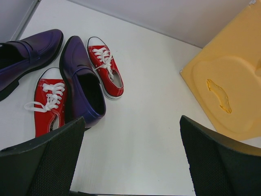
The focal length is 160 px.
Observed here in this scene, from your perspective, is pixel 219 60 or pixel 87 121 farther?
pixel 219 60

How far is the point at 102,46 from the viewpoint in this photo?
56.9 cm

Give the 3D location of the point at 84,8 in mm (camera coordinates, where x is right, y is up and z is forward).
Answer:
(-212, 399, 697)

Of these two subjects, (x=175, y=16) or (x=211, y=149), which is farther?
(x=175, y=16)

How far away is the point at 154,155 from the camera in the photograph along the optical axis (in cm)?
49.9

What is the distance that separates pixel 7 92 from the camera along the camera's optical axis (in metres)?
0.419

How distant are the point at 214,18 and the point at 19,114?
2.879 ft

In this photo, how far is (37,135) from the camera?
37.2 centimetres

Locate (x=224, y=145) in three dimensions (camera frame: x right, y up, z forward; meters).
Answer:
(0.046, -0.023, 0.080)

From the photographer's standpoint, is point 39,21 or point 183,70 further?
point 183,70

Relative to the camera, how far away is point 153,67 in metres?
0.676

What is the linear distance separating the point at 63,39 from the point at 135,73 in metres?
0.294

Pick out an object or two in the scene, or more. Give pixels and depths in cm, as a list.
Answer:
- loafer (81, 81): 42.3 cm

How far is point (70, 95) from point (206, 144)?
39.0 centimetres

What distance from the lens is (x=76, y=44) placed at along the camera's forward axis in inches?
19.24

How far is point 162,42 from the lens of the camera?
78.1 centimetres

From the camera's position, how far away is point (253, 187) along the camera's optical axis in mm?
61

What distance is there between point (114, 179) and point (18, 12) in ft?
2.109
